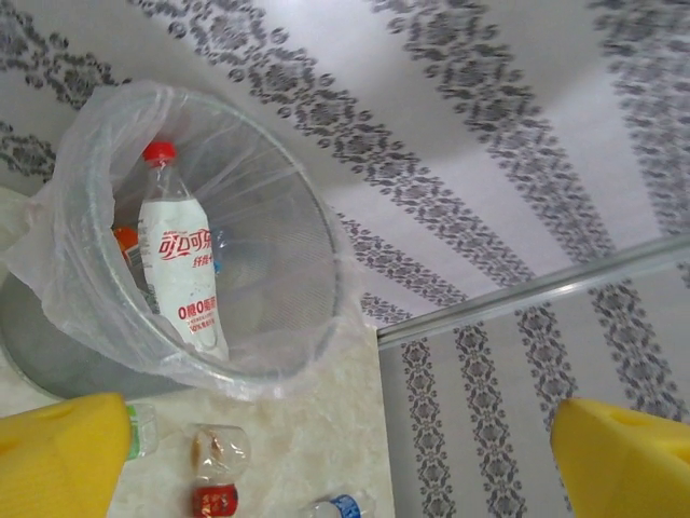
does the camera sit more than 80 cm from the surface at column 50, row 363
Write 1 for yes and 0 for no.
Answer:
0
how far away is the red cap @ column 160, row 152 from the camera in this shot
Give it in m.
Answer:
It's about 0.398 m away.
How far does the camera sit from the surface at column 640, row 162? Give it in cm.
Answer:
I'd say 52.5 cm.
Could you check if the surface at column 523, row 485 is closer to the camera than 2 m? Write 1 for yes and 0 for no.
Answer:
1
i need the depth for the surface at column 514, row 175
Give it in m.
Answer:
The depth is 0.537 m.
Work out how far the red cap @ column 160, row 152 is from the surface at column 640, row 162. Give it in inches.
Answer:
Roughly 22.1 in.
